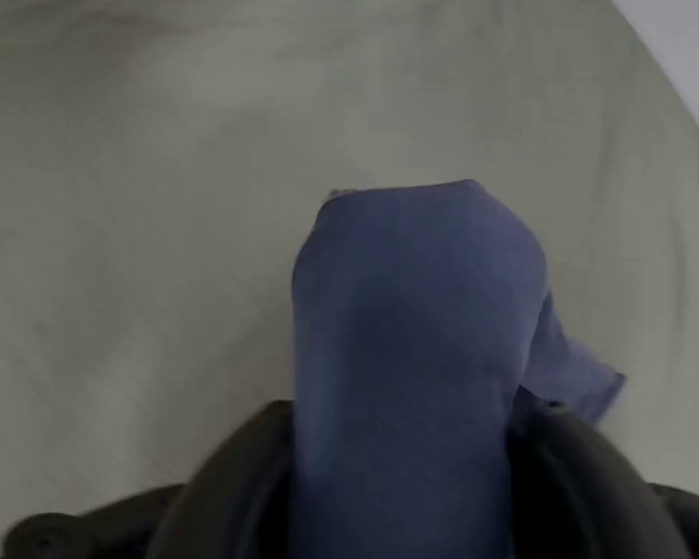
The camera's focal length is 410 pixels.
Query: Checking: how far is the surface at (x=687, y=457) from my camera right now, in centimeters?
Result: 30cm.
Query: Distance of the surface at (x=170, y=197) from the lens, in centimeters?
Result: 15cm or so.
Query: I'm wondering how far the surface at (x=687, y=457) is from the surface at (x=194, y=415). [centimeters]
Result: Around 43cm, point to point.
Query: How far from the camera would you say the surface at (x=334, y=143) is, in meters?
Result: The surface at (x=334, y=143) sits about 0.19m away.
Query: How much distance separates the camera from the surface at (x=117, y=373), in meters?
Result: Around 0.13m.
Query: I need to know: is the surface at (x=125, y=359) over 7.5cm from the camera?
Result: Yep
